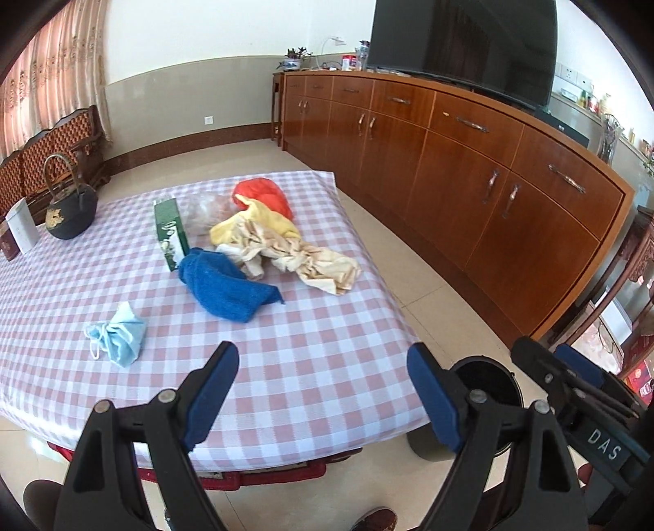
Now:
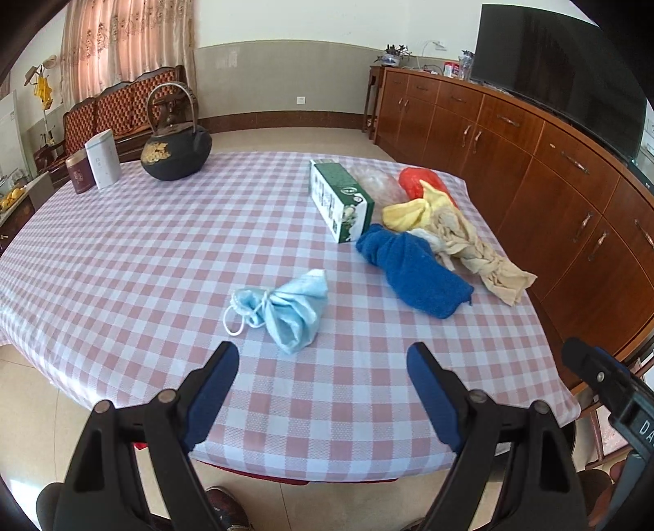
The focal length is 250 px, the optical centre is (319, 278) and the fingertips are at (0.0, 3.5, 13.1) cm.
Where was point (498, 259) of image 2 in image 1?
[308, 252]
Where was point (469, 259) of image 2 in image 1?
[276, 260]
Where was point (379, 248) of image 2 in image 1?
[183, 272]
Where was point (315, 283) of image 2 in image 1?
[125, 312]
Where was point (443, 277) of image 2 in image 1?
[229, 286]
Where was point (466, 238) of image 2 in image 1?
[260, 242]
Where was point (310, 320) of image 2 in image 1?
[129, 340]
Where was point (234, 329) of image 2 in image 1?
[96, 354]
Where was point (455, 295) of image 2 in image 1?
[250, 299]
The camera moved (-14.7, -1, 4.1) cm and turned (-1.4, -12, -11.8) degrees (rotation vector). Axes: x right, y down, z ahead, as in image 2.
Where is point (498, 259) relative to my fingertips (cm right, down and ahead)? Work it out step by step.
Match in image 1: (308, 252)
Lens distortion: too large to triangulate
Depth by eye ≈ 23.1 cm
Right of the camera ≈ 20.5 cm
Down from the camera ≈ -2.1 cm
From the fingertips = (right, down, depth) − fingertips = (20.5, -2.1, 23.1) − (0.0, 3.5, 13.1) = (20.5, -5.6, 10.0) cm
Between the fingers? no
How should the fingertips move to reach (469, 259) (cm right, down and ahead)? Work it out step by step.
Match in image 1: (276, 260)
Lens distortion: too large to triangulate
Depth by eye ≈ 23.5 cm
Right of the camera ≈ 16.2 cm
Down from the camera ≈ -2.0 cm
From the fingertips = (right, down, depth) − fingertips = (16.2, -2.0, 23.5) − (0.0, 3.5, 13.1) = (16.2, -5.5, 10.4) cm
Between the fingers? no
